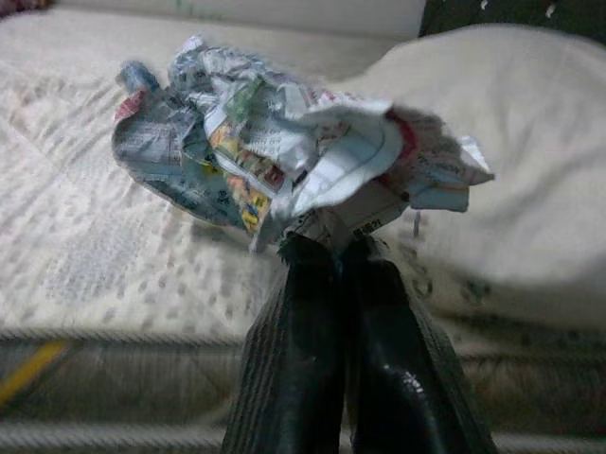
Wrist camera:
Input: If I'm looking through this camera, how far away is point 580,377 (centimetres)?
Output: 27.4
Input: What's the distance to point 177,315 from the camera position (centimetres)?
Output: 27.3
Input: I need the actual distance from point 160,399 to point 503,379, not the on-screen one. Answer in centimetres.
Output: 24.2
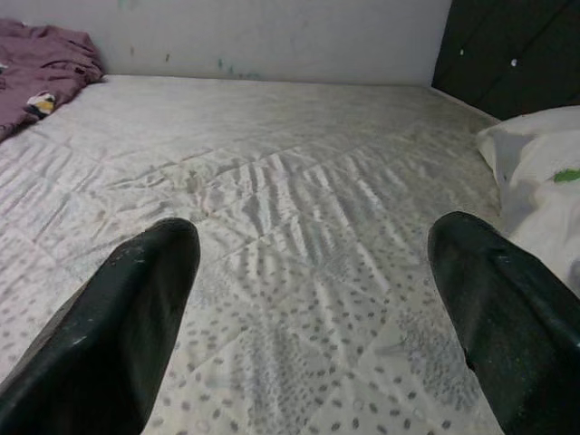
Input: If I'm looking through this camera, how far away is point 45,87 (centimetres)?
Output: 93.8
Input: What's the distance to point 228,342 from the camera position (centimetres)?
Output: 34.3
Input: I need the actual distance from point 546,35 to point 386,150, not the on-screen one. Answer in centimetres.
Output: 55.3
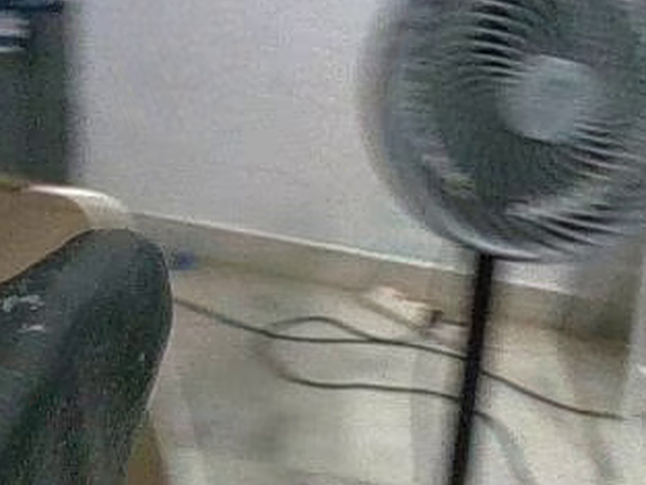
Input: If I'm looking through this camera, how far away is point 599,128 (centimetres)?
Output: 59.9
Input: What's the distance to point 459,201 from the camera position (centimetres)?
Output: 61.8
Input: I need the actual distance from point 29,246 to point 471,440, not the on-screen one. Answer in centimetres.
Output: 64.1
